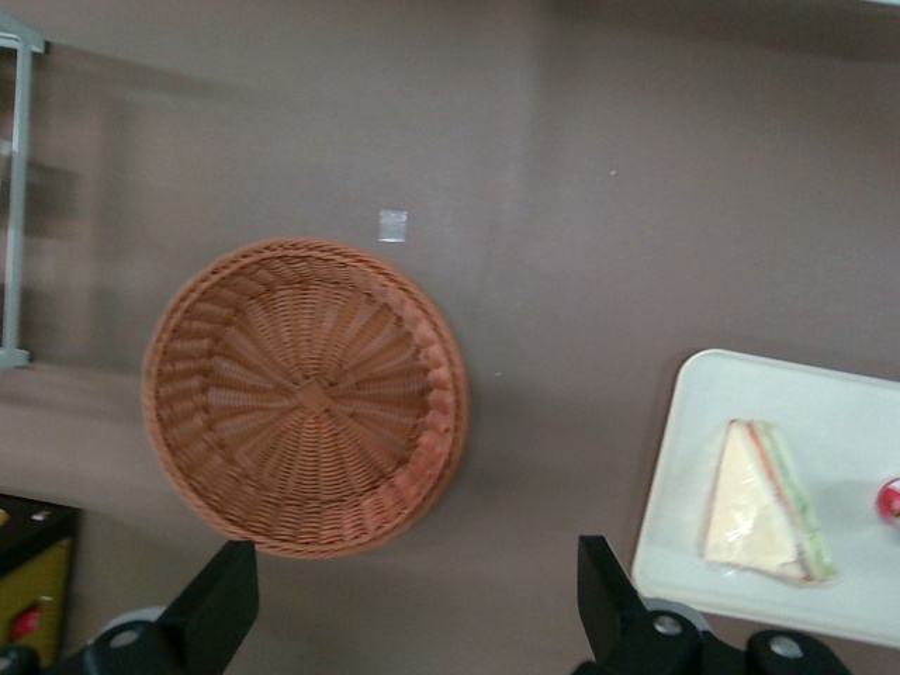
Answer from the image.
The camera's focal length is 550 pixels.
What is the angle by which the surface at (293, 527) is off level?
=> 58 degrees
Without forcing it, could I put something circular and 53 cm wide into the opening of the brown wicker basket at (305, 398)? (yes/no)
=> No
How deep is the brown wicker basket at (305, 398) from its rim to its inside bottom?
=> 5 cm
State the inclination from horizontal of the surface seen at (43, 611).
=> 89 degrees
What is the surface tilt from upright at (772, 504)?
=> 89 degrees
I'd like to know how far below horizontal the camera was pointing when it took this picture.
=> 85 degrees
